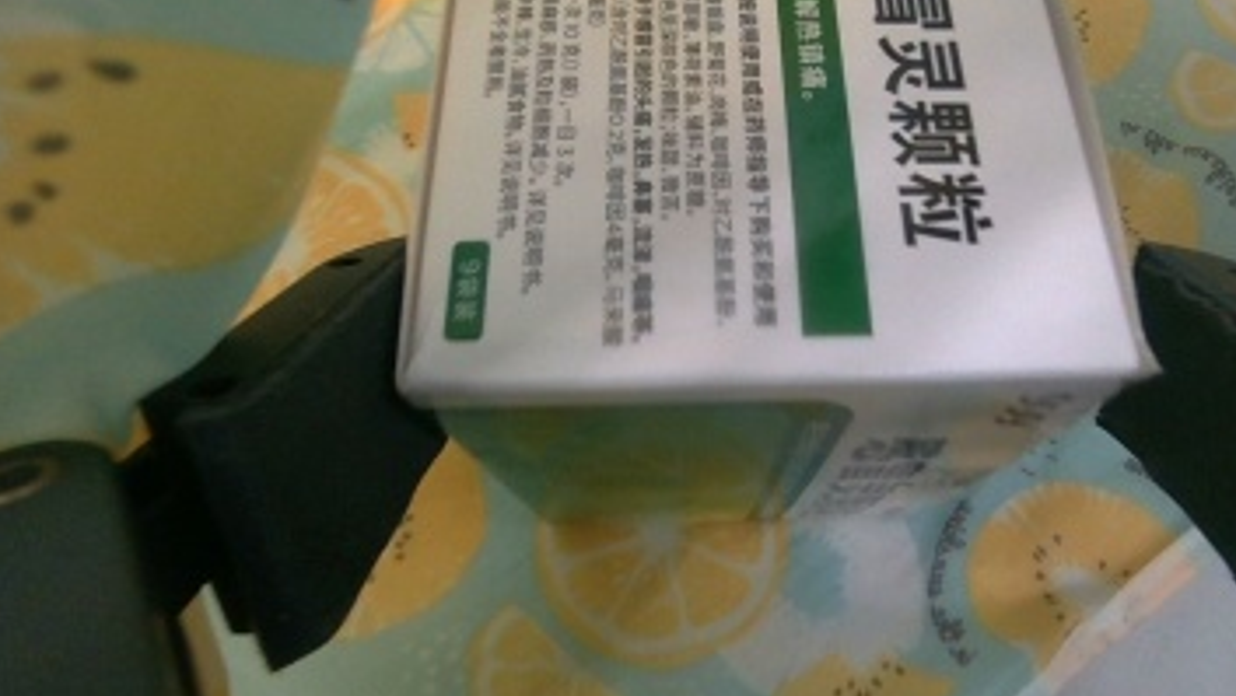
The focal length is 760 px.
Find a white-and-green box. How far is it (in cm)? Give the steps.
Location: (768, 306)
Opposite edges: (421, 222), (1115, 222)
Apparent size = 1115 - 421 = 694 px
Real size: about 7.1 cm
Distance = focal length * real size / apparent size = 760 * 7.1 / 694 = 7.8 cm
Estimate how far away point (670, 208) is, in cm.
7.7
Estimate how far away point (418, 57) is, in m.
0.19
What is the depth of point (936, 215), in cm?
7.7
